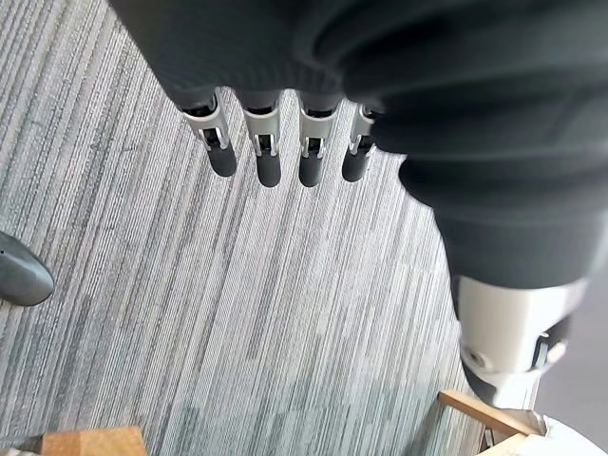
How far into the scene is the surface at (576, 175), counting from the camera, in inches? Close to 2.1 inches.
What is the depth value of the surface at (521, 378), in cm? 9.2 centimetres, roughly.
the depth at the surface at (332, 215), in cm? It's about 76.1 centimetres away.
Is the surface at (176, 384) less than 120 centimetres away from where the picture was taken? Yep
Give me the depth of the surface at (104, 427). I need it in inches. It's about 21.2 inches away.
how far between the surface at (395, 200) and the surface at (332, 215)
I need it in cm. Just about 23.4 centimetres.
